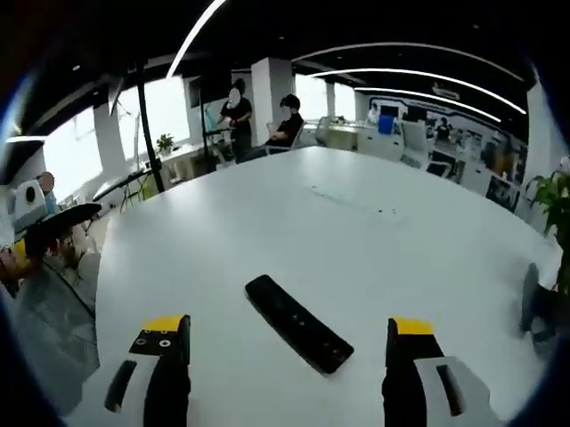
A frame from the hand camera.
What's the range from the camera to the white table at (267, 213)?
407mm.
Can you tell how far the black remote control at (297, 323) is from the camera?
185mm.
What distance separates the surface at (305, 98) from the camera?
4112mm.
Pick the nearer of the surface at (293, 165) and the surface at (419, 208).
The surface at (419, 208).
